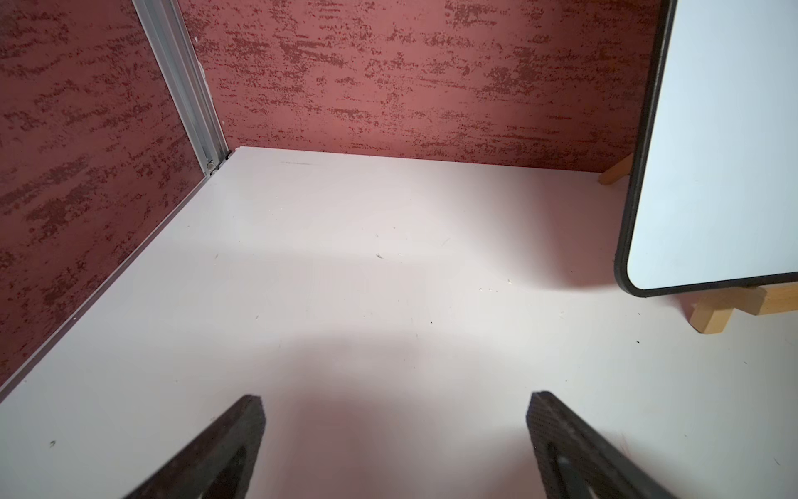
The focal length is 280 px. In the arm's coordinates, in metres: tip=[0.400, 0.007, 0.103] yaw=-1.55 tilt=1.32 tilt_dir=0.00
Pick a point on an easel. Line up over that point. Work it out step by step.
Easel: pixel (710, 314)
Spot straight below the gripper: (384, 477)
Gap right in the image ≈ 0.263 m
Gap up in the image ≈ 0.099 m
Image right, in the arm's axes = (cos(yaw), sin(yaw)) = (cos(-1.55), sin(-1.55)) = (0.021, -1.000)
Image up, in the arm's axes = (-sin(yaw), cos(yaw)) = (1.000, 0.021)
Move = gap right × image right + gap up × image up = 0.263 × (0.021, -1.000) + 0.099 × (1.000, 0.021) = (0.105, -0.261) m
Goal = tip + move = (0.400, 0.007) + (0.105, -0.261) = (0.505, -0.254) m
Length of the move = √(0.105² + (-0.261)²) = 0.281 m
Already lined up (within 0.02 m)? 0.281 ≥ 0.02, so no
